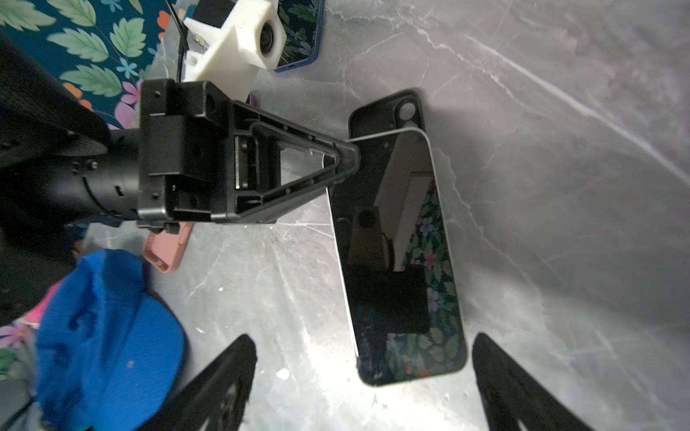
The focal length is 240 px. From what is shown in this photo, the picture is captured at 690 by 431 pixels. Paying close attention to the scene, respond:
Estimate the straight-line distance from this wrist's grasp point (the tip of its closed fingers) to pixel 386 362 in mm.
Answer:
107

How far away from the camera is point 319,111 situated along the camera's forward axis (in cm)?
27.6

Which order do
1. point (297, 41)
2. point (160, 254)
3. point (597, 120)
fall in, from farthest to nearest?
1. point (160, 254)
2. point (297, 41)
3. point (597, 120)

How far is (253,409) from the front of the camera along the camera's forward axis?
23.7 centimetres

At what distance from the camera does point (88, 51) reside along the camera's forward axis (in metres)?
0.441

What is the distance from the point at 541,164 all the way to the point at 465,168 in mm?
52

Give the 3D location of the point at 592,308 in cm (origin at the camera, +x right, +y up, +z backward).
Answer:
(14.9, -6.0, -15.5)

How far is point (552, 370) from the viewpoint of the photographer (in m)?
0.157

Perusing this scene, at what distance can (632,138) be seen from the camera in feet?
0.533

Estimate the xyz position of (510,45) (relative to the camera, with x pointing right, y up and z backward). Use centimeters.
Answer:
(12.8, 13.1, -20.6)

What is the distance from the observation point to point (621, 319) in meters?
0.148

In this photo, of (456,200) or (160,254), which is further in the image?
(160,254)

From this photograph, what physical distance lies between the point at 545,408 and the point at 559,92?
0.684 ft

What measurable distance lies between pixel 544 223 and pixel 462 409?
0.451ft

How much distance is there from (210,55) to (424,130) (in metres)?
0.164

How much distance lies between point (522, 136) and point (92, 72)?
0.702 meters

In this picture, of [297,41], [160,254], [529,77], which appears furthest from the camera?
[160,254]

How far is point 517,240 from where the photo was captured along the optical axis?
178 millimetres

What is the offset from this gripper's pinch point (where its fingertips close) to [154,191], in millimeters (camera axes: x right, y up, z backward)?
(-90, 58, -12)

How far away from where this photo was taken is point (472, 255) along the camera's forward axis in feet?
0.614

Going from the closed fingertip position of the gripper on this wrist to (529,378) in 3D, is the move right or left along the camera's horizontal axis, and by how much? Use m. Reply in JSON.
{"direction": "right", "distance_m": 0.051}

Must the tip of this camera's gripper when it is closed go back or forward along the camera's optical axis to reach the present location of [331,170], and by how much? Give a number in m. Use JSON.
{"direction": "forward", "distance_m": 0.054}

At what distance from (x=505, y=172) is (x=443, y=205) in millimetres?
51

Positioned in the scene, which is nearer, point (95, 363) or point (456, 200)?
point (456, 200)

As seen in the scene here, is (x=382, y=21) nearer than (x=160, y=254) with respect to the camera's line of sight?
Yes

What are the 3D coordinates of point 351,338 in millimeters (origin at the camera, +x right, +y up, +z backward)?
(-8, -107, -213)

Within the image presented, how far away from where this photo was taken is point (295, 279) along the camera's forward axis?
246 mm
